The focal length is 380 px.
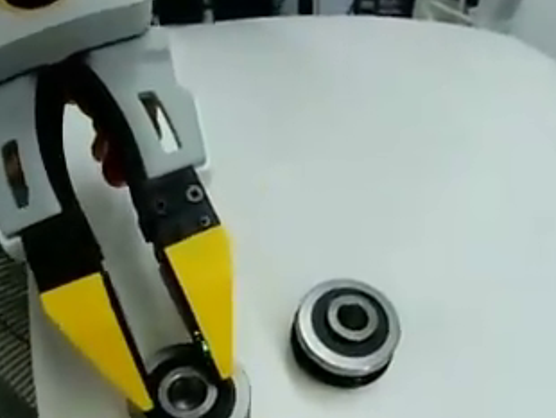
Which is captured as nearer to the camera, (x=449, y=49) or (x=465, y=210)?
(x=465, y=210)

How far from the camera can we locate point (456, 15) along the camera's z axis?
4.898 ft

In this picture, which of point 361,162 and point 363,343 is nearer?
point 363,343

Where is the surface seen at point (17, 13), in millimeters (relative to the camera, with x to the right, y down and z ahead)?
(-72, -61, 82)

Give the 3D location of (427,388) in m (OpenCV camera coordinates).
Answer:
(0.067, 0.072, 0.139)

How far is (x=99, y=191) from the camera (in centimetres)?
21.2

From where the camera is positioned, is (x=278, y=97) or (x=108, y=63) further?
(x=278, y=97)

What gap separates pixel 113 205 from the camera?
0.20 meters

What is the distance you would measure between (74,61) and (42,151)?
0.124 ft

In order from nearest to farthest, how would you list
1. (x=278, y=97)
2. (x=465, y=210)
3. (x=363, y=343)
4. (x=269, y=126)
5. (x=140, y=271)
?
1. (x=363, y=343)
2. (x=140, y=271)
3. (x=465, y=210)
4. (x=269, y=126)
5. (x=278, y=97)

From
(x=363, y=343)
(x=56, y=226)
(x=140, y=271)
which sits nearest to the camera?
(x=56, y=226)

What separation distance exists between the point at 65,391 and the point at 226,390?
2.66 inches

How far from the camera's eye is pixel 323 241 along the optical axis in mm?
196

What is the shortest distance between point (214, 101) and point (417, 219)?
18.8cm

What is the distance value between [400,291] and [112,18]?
0.17 meters

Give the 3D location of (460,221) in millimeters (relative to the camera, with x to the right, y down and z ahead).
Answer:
(115, 6, 219)

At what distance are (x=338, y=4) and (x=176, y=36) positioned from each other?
1.71 m

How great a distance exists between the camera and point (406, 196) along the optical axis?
231mm

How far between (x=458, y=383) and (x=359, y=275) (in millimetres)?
71

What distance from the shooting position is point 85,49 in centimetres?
11.4

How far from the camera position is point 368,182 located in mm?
237

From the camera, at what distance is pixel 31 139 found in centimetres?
10.4

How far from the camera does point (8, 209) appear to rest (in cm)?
9.6
